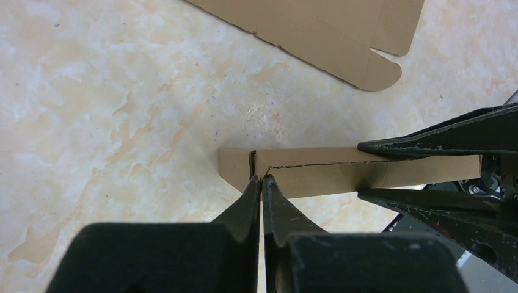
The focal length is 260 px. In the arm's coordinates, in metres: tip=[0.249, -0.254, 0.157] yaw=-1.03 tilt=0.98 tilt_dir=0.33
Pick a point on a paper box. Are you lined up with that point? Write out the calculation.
Paper box: at (317, 174)
Going straight down, the gripper lands at: (230, 175)
Error right in the picture ≈ 0.036 m
Error up in the picture ≈ 0.003 m
Picture right, in the arm's axes = (cos(yaw), sin(yaw)) = (cos(-1.03), sin(-1.03)) = (0.515, -0.857)
Picture up, in the arm's axes = (-sin(yaw), cos(yaw)) = (0.857, 0.515)
Move = error right × picture right + error up × picture up = 0.036 × (0.515, -0.857) + 0.003 × (0.857, 0.515) = (0.021, -0.029) m
Target = tip + move = (0.249, -0.254) + (0.021, -0.029) = (0.270, -0.283) m
Distance to move = √(0.021² + (-0.029)²) = 0.036 m
Lined up (within 0.02 m)? 0.036 ≥ 0.02, so no
